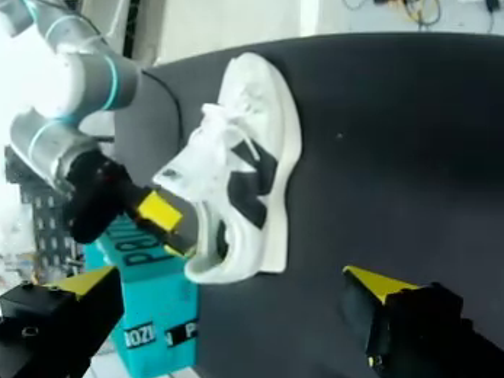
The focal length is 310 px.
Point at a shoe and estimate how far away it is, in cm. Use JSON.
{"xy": [233, 170], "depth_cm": 34.4}
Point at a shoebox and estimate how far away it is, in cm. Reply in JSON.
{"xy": [154, 332], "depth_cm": 52.1}
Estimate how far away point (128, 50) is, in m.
3.157
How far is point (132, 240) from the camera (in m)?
0.642
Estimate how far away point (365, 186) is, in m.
0.294
